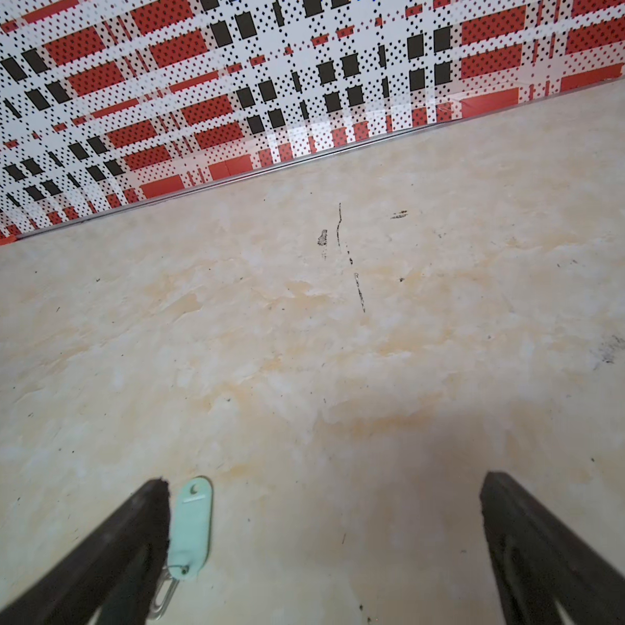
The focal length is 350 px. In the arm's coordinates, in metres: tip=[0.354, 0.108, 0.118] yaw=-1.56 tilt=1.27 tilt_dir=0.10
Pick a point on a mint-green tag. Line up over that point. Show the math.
Mint-green tag: pixel (189, 527)
Spot straight below the gripper: (382, 582)
Gap right in the picture: about -0.107 m
Gap up in the picture: about 0.028 m
Picture right, in the arm's axes = (cos(yaw), sin(yaw)) = (cos(-1.56), sin(-1.56)) = (0.011, -1.000)
Picture up, in the arm's axes = (-sin(yaw), cos(yaw)) = (1.000, 0.011)
Move = gap right * picture right + gap up * picture up = -0.107 * (0.011, -1.000) + 0.028 * (1.000, 0.011) = (0.027, 0.107) m
Target = tip + move = (0.354, 0.108) + (0.027, 0.107) = (0.381, 0.215) m
Length of the move = sqrt(0.027^2 + 0.107^2) = 0.110 m
Lined up to begin with (within 0.02 m)? 0.110 >= 0.02, so no
